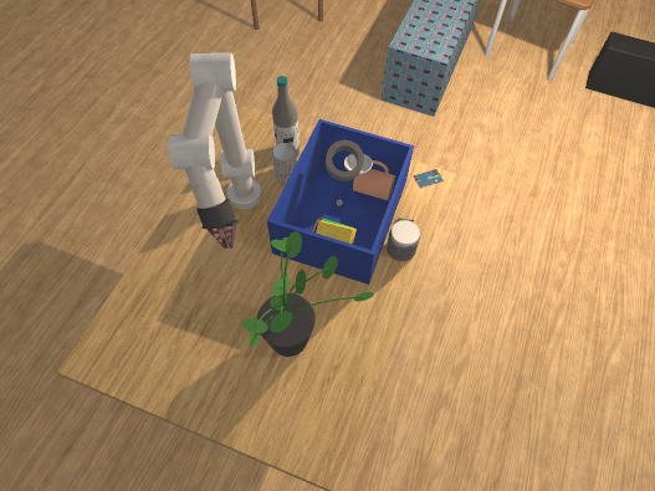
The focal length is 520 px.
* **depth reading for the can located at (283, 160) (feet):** 5.2
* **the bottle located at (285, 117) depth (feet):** 5.1
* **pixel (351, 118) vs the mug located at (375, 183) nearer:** mug located at (375, 183)
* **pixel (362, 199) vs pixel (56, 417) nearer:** pixel (362, 199)
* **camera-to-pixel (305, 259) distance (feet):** 4.9
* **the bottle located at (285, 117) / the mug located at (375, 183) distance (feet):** 1.1
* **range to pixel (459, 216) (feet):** 7.8
